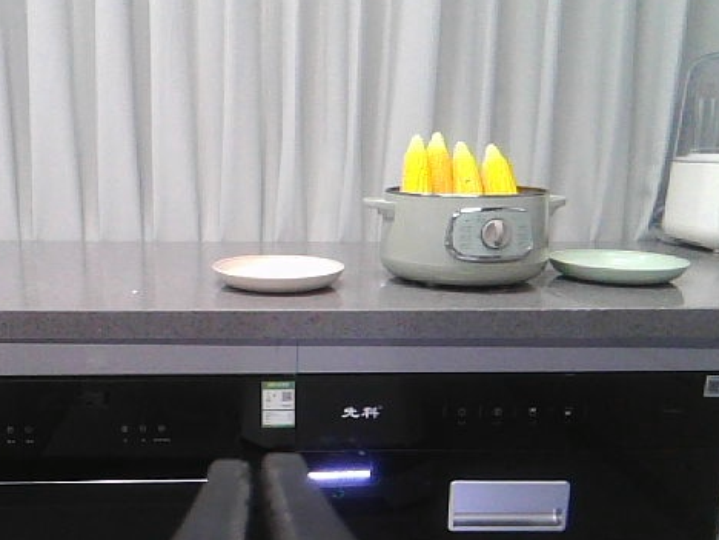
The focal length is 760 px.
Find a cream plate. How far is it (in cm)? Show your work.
Location: (278, 274)
Endpoints: (214, 273), (341, 273)
Apparent size = 341 - 214 = 127 px
Real size ≈ 18.7 cm
Distance = focal length * real size / apparent size = 760 * 18.7 / 127 = 111.9 cm
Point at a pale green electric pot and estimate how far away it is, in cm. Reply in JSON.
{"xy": [466, 239], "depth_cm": 101.6}
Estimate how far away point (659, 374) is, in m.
0.99
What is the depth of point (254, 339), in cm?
95.3
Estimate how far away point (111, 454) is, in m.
0.98
